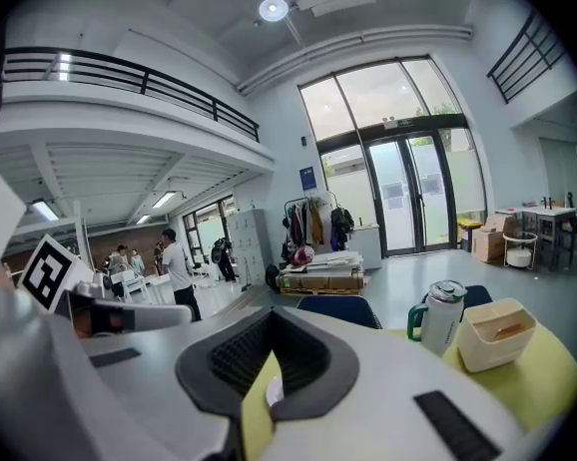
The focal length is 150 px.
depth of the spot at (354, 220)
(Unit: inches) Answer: 123.4
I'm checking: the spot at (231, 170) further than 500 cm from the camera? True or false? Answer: False.
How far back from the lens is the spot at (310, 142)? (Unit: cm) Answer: 306.4
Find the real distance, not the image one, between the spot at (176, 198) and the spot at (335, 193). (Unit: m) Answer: 4.570
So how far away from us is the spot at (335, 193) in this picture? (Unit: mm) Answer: 3237
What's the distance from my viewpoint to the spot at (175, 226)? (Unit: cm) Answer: 508.1
